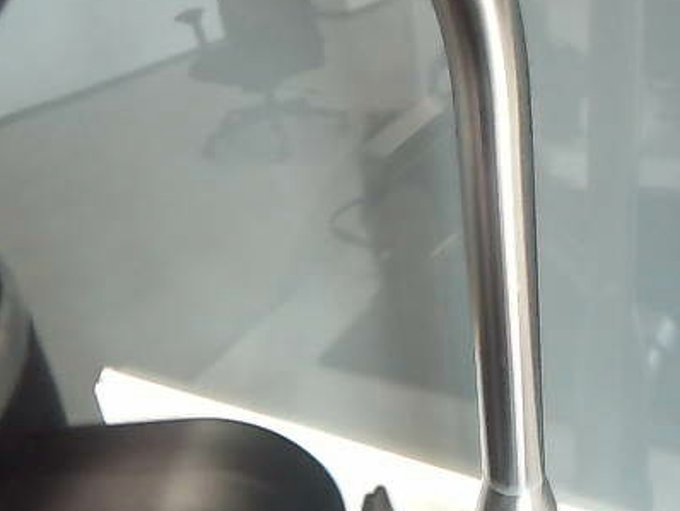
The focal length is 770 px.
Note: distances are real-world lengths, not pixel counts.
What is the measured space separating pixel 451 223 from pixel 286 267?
0.105 m

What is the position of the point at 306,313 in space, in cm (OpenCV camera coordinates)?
(-1.8, 3.1, 42.2)

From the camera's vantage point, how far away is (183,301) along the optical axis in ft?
1.543

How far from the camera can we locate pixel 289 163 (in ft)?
1.243

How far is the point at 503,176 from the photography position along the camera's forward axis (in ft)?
0.755

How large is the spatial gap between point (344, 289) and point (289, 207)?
1.98 inches

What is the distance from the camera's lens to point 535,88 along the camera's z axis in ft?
0.987

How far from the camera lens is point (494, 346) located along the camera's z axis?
27.2 centimetres

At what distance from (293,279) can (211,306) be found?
68mm

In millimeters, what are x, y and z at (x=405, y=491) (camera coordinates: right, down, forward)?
(35, 125, 418)

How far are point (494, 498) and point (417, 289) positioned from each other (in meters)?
0.109

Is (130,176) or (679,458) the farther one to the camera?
(130,176)

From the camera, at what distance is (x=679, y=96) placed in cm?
27.4

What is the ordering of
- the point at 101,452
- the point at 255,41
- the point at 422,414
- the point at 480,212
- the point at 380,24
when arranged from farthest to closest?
the point at 422,414 → the point at 255,41 → the point at 380,24 → the point at 480,212 → the point at 101,452

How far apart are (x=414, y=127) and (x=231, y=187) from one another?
0.381 feet

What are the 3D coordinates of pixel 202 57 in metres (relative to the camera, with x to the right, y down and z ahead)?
(-0.065, -0.094, 0.374)

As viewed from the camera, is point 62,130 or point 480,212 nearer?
point 480,212

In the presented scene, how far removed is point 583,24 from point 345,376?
231 millimetres

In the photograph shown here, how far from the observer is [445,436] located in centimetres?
41.2

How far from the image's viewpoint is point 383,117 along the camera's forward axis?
1.109ft

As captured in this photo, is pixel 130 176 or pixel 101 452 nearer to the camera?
pixel 101 452

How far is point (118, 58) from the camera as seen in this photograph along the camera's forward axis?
1.315ft

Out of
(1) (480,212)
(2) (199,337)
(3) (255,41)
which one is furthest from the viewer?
(2) (199,337)
